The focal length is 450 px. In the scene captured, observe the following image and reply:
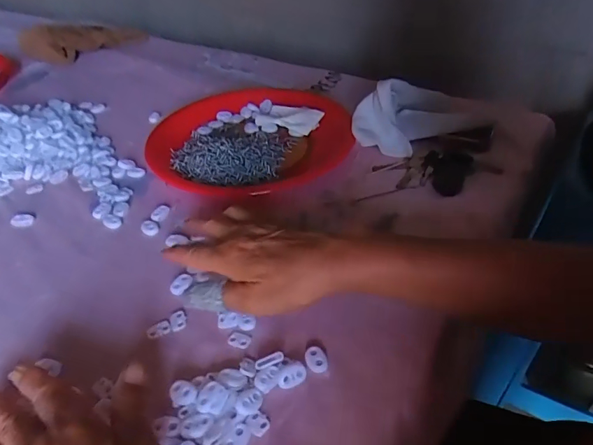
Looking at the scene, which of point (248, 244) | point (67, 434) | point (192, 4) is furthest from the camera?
point (192, 4)

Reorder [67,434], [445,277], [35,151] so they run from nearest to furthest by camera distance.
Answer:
[67,434]
[445,277]
[35,151]

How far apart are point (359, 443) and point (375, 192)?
0.906 ft

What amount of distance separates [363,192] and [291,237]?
0.578ft

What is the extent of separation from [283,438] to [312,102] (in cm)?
46.0

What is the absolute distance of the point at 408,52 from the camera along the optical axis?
1.32 metres

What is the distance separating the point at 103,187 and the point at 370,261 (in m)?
0.36

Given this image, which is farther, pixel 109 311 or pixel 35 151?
pixel 35 151

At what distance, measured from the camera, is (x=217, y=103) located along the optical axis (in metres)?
0.65

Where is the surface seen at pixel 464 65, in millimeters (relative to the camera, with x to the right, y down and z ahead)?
(484, -452, 1252)

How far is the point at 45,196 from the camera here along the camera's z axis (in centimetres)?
54.0

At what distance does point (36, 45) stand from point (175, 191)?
52.8 cm

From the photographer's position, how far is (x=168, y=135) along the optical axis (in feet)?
2.02

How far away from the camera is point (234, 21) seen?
130.4 centimetres

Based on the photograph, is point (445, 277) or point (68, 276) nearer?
point (445, 277)

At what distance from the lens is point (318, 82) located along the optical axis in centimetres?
74.5

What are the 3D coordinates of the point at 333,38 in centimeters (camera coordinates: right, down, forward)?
(10.7, -52.8, 127.7)

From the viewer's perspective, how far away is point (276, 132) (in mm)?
604

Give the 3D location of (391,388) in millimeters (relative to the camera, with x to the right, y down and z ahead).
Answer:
(70, 122, 323)

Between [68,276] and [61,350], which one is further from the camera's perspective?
[68,276]

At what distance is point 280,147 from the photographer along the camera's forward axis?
22.69 inches

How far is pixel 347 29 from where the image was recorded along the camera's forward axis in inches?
47.65

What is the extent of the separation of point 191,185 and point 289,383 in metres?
0.26
